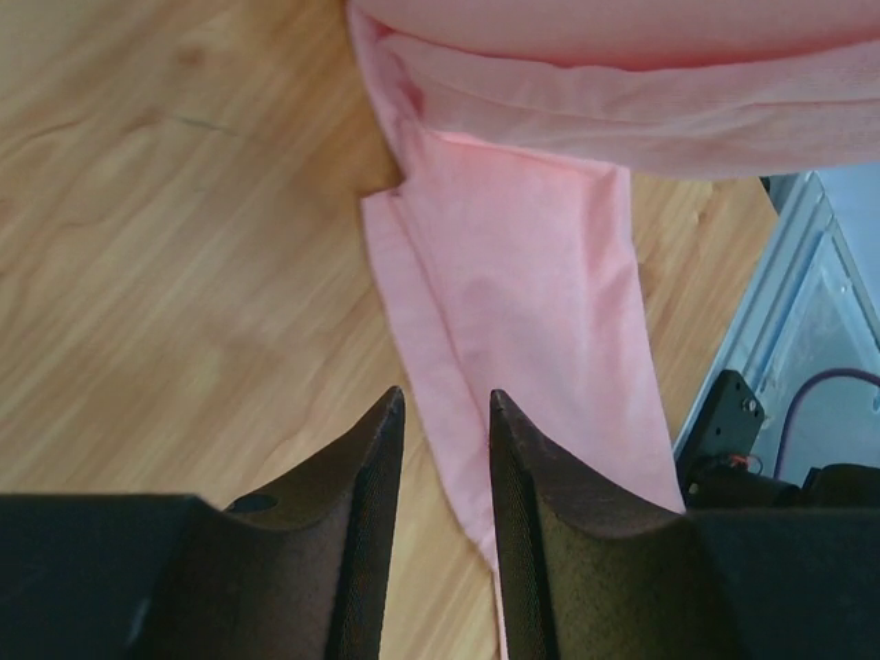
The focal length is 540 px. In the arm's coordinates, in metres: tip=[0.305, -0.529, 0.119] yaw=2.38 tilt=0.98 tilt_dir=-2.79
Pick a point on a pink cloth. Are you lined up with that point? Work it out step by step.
Pink cloth: pixel (502, 255)
Where the gripper would land if lowered straight down: (319, 375)
Offset right in the picture ≈ 0.090 m
Offset up in the picture ≈ 0.057 m
Picture right, in the arm's axes = (cos(yaw), sin(yaw)) = (cos(2.38), sin(2.38)) = (-0.724, 0.690)
Picture up, in the arm's axes = (-sin(yaw), cos(yaw)) = (-0.690, -0.724)
Move = offset right × picture right + offset up × picture up = 0.090 × (-0.724, 0.690) + 0.057 × (-0.690, -0.724) = (-0.104, 0.021) m
New position = tip + move = (0.305, -0.529) + (-0.104, 0.021) = (0.201, -0.508) m
Distance to move = √((-0.104)² + 0.021²) = 0.106 m
Lined up (within 0.02 m)? 0.106 ≥ 0.02, so no
